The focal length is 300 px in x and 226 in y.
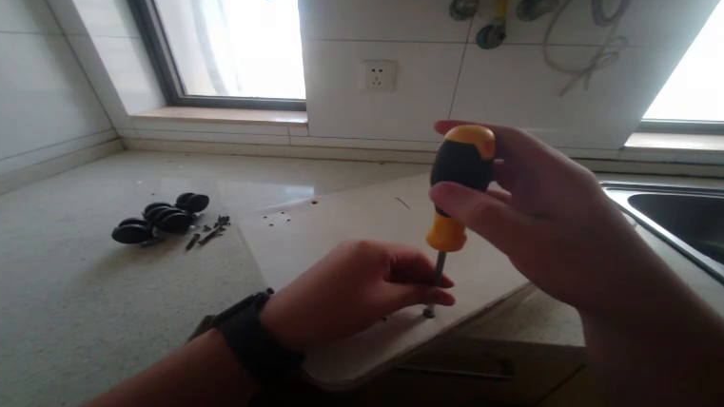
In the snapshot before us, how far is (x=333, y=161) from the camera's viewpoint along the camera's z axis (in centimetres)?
80.5

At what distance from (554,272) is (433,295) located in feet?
0.370

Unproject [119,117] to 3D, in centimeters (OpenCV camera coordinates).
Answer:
(-68.2, -32.1, 80.8)

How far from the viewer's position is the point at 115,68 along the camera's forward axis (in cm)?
83.0

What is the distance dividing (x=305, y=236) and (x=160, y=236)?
300 millimetres

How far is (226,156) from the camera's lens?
2.756 ft

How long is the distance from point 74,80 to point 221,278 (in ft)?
2.604

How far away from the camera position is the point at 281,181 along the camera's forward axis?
2.257ft

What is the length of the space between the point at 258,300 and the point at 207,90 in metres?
1.120

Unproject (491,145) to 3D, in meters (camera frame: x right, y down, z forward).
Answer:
(0.068, -0.041, 0.153)

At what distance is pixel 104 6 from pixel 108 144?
0.486 m

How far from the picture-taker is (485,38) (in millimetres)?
575

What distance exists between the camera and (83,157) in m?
0.786

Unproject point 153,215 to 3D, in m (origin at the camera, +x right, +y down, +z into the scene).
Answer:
(-0.348, 0.024, 0.502)

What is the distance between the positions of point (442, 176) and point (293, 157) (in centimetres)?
71.3

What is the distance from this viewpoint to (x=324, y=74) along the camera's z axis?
2.126ft

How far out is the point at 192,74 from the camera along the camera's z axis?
0.945m

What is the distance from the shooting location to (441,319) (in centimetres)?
26.4
